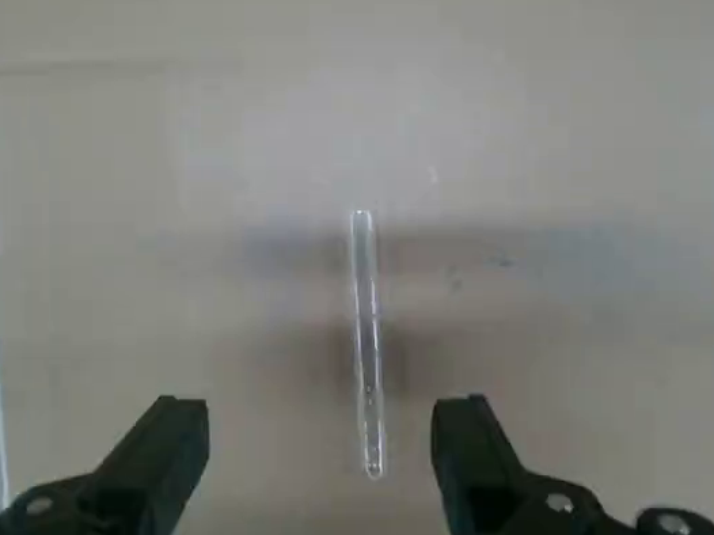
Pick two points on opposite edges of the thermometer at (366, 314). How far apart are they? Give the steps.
Actual size ≈ 18.3 cm
Opposite edges: (361, 210), (374, 477)
Size in the image = √((374 - 361)² + (477 - 210)²) = 267 px
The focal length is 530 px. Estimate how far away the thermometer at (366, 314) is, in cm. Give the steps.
Distance = focal length × actual size / size in the image = 530 × 18.3 / 267 = 36.3 cm
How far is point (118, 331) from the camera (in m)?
0.355
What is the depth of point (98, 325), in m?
0.355
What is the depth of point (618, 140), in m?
0.335
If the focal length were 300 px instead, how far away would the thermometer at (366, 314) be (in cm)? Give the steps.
Distance = focal length × actual size / size in the image = 300 × 18.3 / 267 = 20.6 cm
